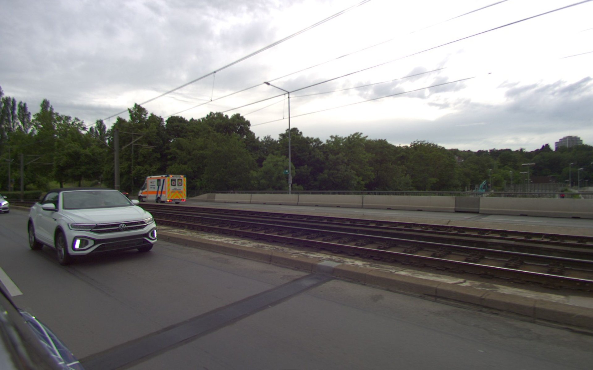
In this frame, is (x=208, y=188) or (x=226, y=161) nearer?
(x=226, y=161)

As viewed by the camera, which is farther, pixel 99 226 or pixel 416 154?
pixel 416 154

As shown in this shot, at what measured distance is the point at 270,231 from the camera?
1044 centimetres

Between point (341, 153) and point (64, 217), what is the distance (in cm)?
4385

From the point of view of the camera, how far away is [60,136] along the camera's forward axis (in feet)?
200

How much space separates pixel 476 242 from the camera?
7.51m

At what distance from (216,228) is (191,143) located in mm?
39823

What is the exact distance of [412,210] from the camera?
1948 cm

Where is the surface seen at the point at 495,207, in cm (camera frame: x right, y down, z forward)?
(1100, 125, 1665)

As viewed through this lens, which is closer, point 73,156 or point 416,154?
point 73,156

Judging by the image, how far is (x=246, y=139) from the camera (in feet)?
207

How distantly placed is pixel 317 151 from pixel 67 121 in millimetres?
58536

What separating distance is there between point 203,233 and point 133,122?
4808 centimetres

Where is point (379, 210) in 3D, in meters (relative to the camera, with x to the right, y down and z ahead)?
(5.77, 1.70, 20.39)

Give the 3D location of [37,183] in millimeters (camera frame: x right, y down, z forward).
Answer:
(-64835, -97, 78516)

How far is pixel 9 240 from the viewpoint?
9.58 metres

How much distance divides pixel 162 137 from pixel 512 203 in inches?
2015

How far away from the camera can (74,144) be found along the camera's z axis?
191 feet

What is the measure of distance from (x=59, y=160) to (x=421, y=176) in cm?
7533

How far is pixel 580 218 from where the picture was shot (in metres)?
14.3

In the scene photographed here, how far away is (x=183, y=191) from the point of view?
90.4 feet

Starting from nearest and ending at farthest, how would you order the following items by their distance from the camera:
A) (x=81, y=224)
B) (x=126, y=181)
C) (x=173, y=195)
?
(x=81, y=224), (x=173, y=195), (x=126, y=181)

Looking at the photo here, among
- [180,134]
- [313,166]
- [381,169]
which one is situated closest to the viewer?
[313,166]
